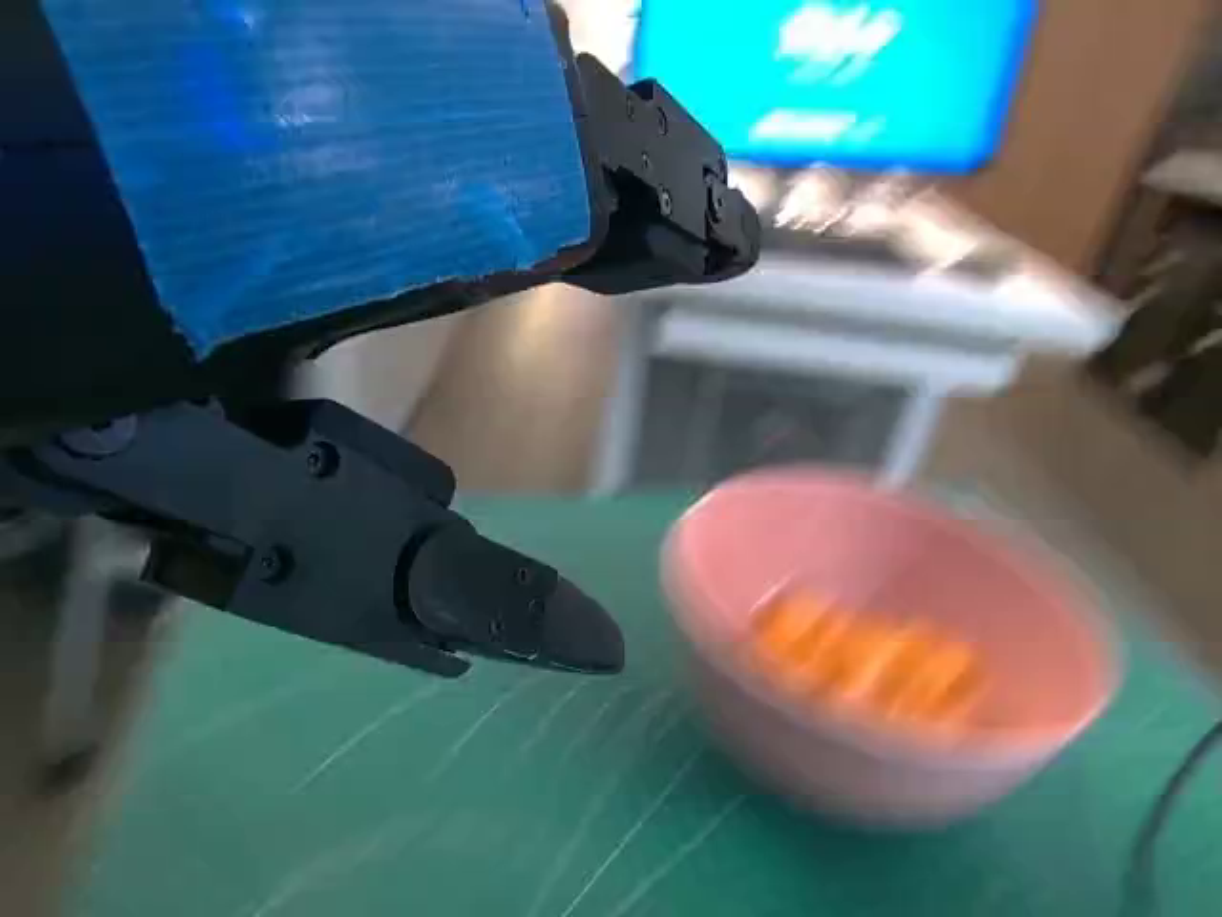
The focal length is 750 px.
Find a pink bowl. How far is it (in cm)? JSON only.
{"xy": [871, 549], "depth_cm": 43.1}
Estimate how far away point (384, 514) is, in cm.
9.1
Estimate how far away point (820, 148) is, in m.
1.097
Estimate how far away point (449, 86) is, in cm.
6.2
